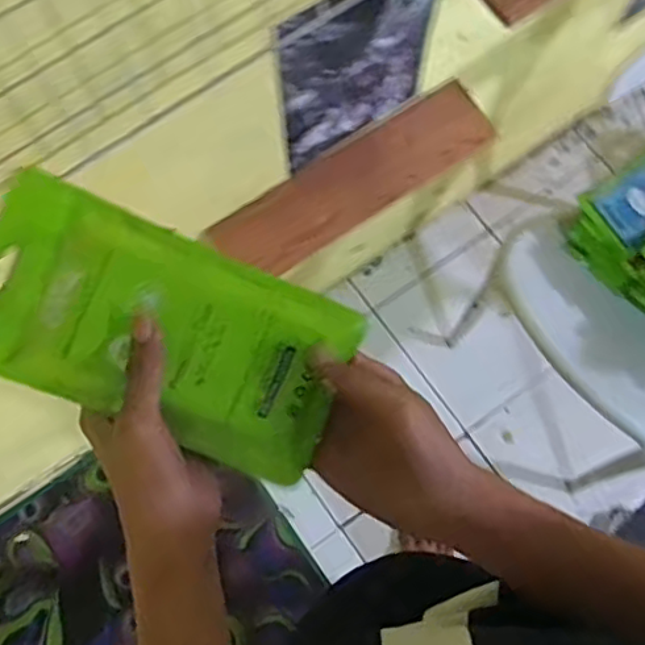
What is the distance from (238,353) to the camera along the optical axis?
42.9 cm

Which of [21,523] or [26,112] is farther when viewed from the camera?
[21,523]

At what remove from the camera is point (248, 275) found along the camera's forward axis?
0.42m

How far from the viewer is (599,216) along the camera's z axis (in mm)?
1014

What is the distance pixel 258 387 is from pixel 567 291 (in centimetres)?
72.3

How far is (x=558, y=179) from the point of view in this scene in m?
1.60

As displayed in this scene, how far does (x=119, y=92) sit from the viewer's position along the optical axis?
0.62 m

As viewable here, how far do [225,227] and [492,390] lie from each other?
70.9 centimetres

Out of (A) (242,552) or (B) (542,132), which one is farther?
(B) (542,132)

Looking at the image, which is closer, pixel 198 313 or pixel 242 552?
pixel 198 313

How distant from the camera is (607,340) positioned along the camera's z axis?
1039 mm

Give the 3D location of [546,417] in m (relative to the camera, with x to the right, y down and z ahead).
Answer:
(0.421, 0.179, 1.402)

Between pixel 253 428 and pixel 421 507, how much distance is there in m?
0.10

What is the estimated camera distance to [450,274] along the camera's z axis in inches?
60.65

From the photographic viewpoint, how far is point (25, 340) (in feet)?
1.37

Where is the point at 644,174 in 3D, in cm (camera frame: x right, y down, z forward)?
(44.5, -20.5, 103.4)

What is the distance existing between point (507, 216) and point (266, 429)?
1.25m

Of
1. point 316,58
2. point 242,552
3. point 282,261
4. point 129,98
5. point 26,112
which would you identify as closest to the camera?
point 26,112

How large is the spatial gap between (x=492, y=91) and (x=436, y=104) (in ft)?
0.68

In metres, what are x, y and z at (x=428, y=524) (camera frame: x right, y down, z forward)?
(0.060, 0.115, 0.424)

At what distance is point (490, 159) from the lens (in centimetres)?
153.2

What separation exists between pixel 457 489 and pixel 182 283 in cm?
19.1

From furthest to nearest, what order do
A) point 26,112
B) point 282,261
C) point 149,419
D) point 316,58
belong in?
1. point 282,261
2. point 316,58
3. point 26,112
4. point 149,419
